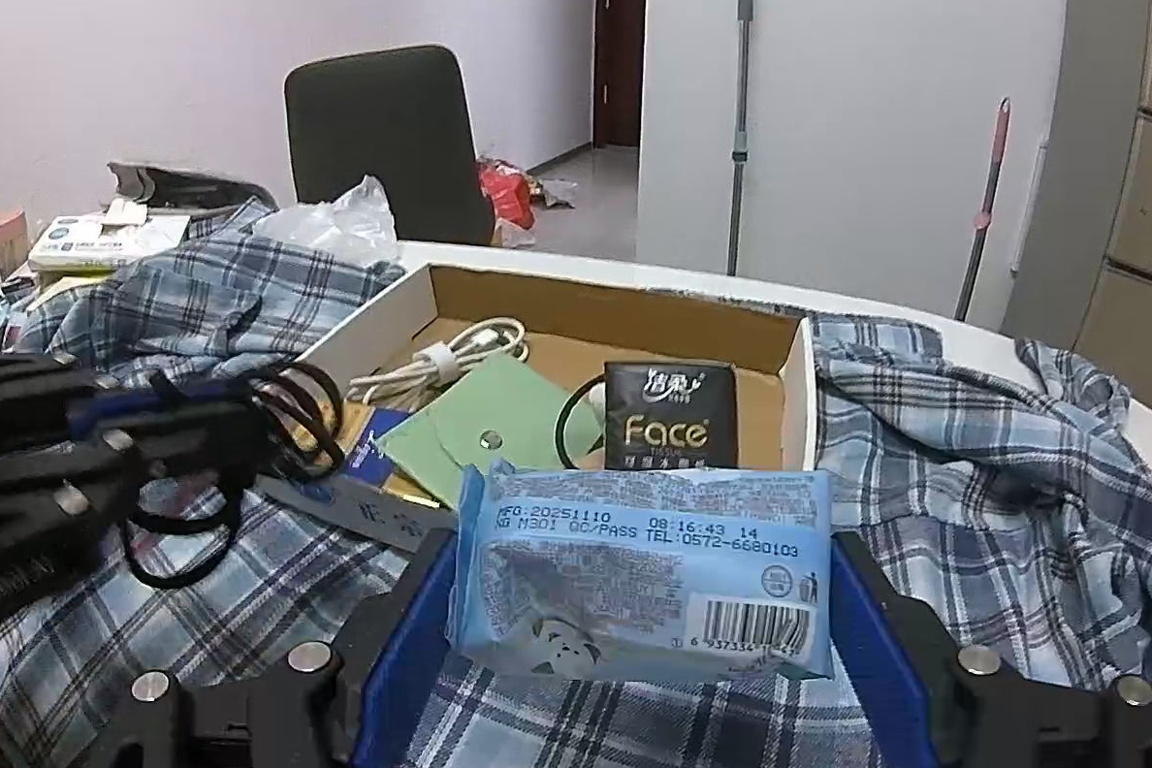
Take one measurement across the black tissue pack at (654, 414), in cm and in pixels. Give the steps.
Actual span ≈ 4.8 cm
Opposite edges: (604, 416), (737, 412)
Span in pixels = sqrt((737 - 604)^2 + (416 - 412)^2) = 133 px
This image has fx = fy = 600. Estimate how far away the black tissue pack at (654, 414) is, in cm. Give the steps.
Distance = focal length * actual span / span in pixels = 600 * 4.8 / 133 = 21.7 cm
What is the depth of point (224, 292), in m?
0.335
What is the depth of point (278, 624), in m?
0.187
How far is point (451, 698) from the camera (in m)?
0.176
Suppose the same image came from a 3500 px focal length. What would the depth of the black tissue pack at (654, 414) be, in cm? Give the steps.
Distance = focal length * actual span / span in pixels = 3500 * 4.8 / 133 = 126.3 cm
